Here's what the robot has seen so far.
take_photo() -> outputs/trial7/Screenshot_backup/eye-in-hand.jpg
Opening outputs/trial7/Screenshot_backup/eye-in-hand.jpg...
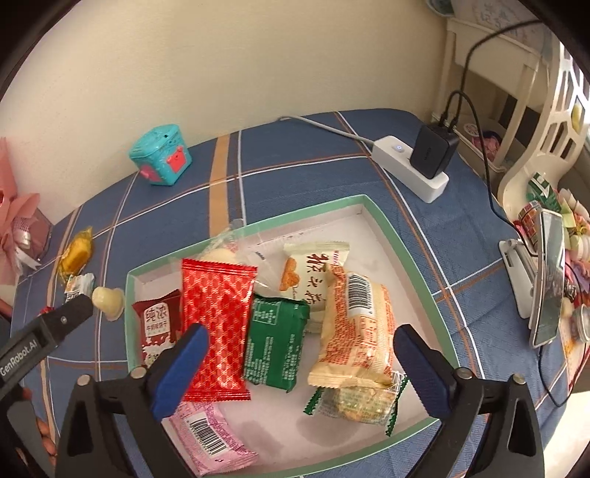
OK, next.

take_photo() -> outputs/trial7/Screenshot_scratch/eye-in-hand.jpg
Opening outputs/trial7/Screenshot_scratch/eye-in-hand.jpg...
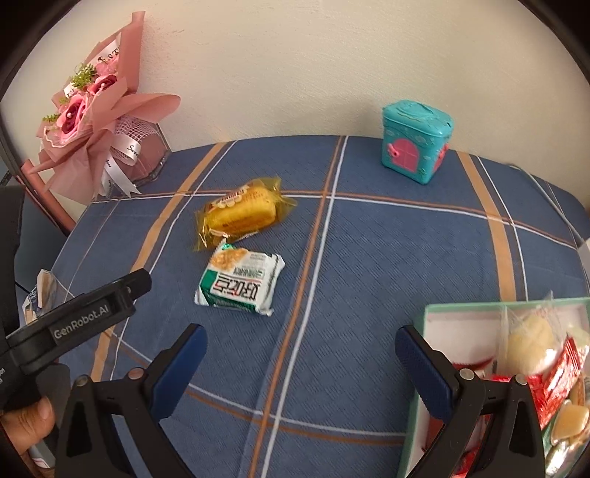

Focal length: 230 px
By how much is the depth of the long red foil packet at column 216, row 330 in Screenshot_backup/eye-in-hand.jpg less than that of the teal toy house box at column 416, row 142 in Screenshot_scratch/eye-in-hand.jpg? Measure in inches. 1.7in.
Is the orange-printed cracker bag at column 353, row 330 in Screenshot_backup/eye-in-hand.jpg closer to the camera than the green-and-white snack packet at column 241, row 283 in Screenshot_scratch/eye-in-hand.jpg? Yep.
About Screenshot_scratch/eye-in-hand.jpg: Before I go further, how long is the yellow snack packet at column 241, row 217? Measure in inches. Roughly 3.7in.
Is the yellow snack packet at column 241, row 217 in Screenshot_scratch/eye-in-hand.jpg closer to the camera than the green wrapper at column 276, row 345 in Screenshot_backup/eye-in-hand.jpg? Nope.
